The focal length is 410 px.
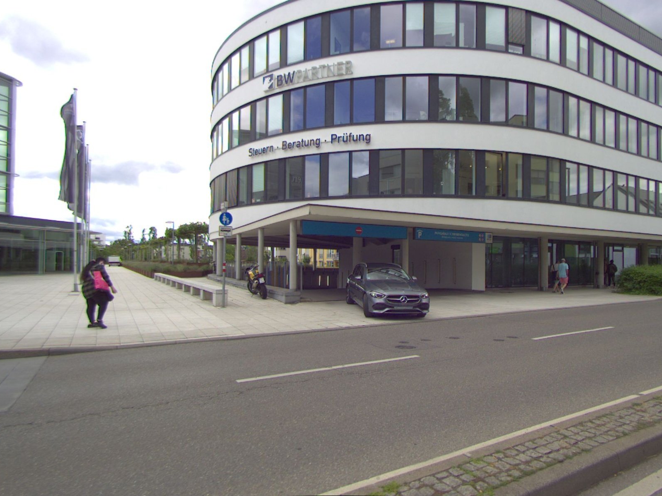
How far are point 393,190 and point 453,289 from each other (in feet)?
18.6

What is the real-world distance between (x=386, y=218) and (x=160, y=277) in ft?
43.2

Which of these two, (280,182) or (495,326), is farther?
(280,182)

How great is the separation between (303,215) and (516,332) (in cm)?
850

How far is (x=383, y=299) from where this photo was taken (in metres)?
11.2

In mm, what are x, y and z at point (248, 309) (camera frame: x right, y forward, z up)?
(-2204, 10997, -1587)

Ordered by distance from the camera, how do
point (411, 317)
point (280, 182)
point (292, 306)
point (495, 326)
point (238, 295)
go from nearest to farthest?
point (495, 326) < point (411, 317) < point (292, 306) < point (238, 295) < point (280, 182)

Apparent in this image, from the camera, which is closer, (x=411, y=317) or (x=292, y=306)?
(x=411, y=317)

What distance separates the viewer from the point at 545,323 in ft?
31.2

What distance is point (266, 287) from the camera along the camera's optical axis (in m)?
16.1

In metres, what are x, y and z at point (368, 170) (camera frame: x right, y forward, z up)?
(1.97, 20.95, 3.86)

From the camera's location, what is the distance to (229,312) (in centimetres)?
1036

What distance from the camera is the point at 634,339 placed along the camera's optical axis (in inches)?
295

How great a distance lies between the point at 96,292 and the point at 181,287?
7.17 meters

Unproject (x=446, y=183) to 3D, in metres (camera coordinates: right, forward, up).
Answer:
(6.13, 21.39, 3.26)

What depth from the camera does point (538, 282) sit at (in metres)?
21.7

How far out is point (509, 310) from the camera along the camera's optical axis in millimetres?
12187

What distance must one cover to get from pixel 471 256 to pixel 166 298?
1452 cm

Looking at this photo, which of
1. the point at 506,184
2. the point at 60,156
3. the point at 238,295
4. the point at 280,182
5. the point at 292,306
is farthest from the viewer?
the point at 506,184

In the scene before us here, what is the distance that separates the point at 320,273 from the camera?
49.9 meters

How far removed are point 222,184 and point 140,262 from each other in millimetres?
16617

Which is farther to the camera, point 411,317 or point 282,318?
point 411,317

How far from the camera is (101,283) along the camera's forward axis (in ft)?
30.6
